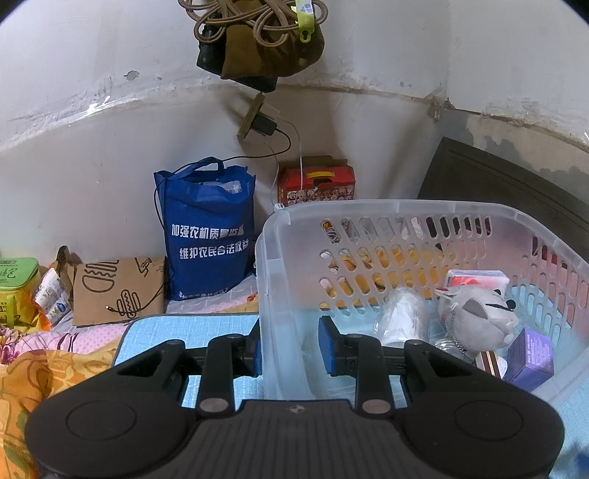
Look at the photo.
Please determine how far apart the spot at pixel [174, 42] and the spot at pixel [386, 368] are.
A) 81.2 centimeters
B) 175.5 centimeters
A) 81.2 centimeters
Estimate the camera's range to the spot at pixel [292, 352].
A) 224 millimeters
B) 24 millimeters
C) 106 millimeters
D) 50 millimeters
C) 106 millimeters
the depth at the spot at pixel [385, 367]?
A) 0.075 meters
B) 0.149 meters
A) 0.075 meters
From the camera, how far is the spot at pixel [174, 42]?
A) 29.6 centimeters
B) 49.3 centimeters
B) 49.3 centimeters
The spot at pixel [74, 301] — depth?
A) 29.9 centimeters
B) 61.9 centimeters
B) 61.9 centimeters
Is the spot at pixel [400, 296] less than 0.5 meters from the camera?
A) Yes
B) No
A) Yes
